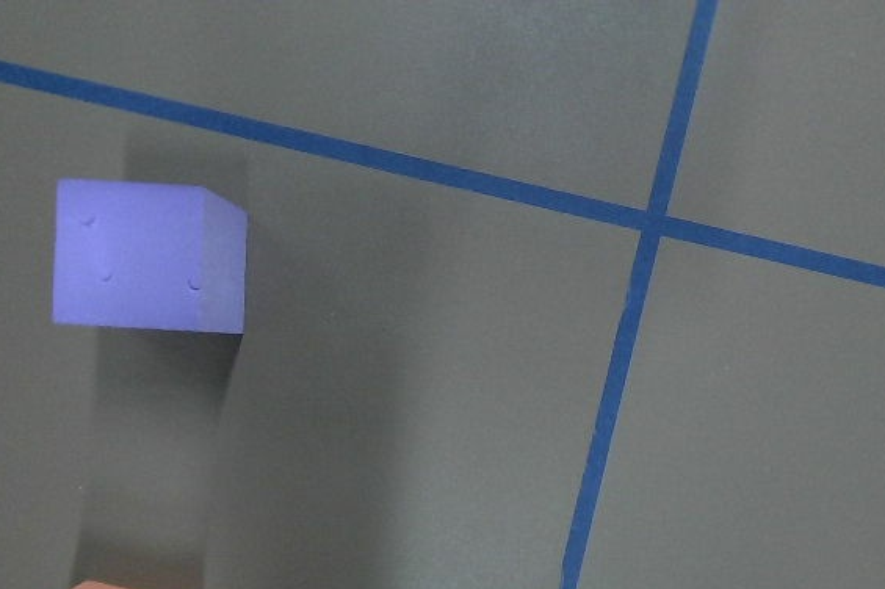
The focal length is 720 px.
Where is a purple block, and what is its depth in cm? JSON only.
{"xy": [149, 254], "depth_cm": 30.0}
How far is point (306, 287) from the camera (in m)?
0.362
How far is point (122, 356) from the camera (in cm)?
36.1
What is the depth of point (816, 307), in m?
0.366
